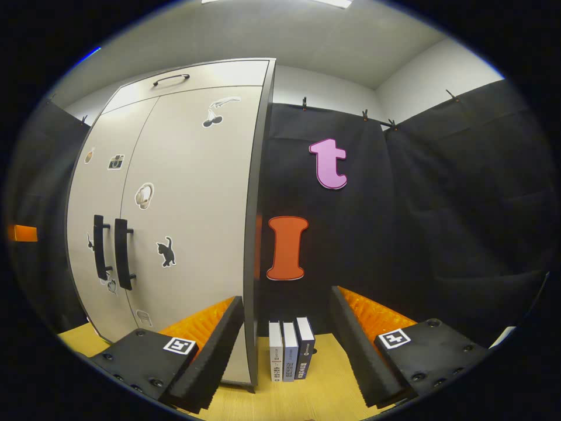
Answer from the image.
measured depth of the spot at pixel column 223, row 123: 30 cm.
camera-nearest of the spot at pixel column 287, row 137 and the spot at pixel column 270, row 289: The spot at pixel column 270, row 289.
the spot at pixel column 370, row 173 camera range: 81 cm.
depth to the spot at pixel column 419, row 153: 67 cm.
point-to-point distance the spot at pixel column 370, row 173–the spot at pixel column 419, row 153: 30 cm.
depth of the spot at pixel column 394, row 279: 71 cm.
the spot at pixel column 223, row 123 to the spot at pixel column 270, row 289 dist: 68 cm.
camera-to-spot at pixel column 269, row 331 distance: 43 cm.
